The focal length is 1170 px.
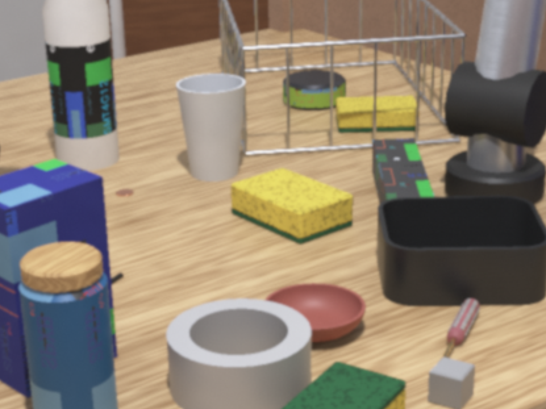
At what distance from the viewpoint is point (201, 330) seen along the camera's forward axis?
92.1 cm

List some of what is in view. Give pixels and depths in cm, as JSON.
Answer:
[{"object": "sponge", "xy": [292, 205], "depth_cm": 116.7}, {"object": "bowl", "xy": [322, 308], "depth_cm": 102.0}, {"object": "screwdriver", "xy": [462, 324], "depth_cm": 97.3}]

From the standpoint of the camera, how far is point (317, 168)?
1364mm

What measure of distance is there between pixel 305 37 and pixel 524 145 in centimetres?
79.2

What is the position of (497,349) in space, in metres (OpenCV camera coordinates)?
(0.182, 0.118, 0.961)

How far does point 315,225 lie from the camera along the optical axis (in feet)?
3.831

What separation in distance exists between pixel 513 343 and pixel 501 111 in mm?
314

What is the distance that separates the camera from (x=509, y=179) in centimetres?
122.3

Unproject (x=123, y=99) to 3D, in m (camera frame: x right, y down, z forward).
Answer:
(-0.212, -0.149, 1.648)

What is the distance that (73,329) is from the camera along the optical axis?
2.642ft

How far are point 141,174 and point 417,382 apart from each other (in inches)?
21.61

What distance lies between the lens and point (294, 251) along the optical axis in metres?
1.148

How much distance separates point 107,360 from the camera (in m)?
0.835

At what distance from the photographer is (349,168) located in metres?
1.362
